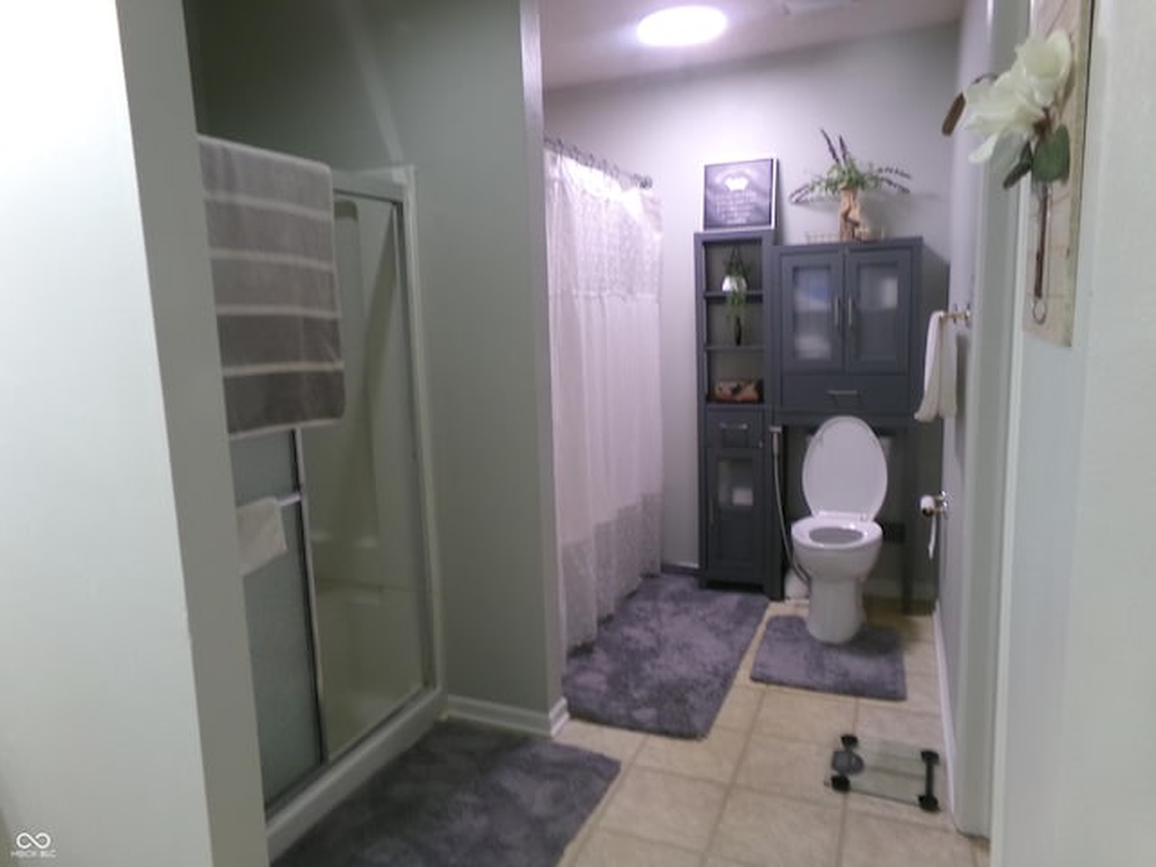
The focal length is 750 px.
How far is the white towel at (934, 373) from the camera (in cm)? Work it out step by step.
Edge pixels: (945, 311), (928, 422)
True size ~ 38.9 cm
Size in pixels = sqrt((945 - 928)**2 + (422 - 311)**2) = 112 px
Distance from the camera = focal length * true size / size in pixels = 750 * 38.9 / 112 = 260.5 cm
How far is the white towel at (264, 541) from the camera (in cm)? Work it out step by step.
Edge pixels: (259, 499), (262, 567)
True size ~ 16.7 cm
Size in pixels = sqrt((262 - 259)**2 + (567 - 499)**2) = 68 px
Distance from the camera = focal length * true size / size in pixels = 750 * 16.7 / 68 = 184.2 cm
